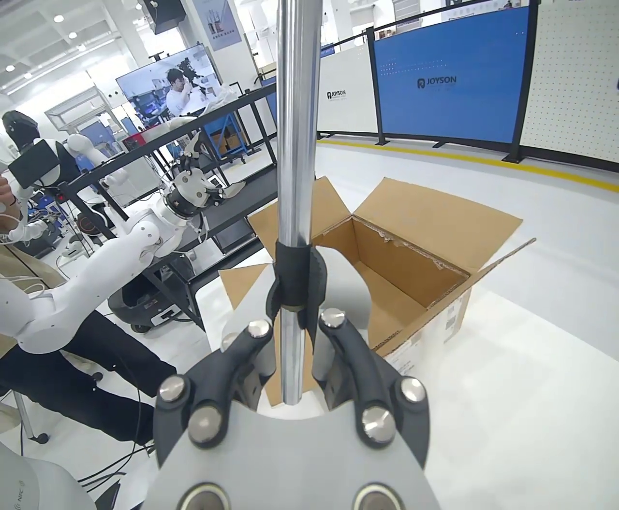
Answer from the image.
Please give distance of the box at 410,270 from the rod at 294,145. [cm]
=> ~45.2 cm
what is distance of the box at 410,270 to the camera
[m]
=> ~0.476 m
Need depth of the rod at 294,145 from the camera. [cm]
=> ~8.9 cm
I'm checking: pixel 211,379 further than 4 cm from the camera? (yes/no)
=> yes
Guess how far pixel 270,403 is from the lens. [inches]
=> ~18.5 in
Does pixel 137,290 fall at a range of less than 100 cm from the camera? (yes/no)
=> no
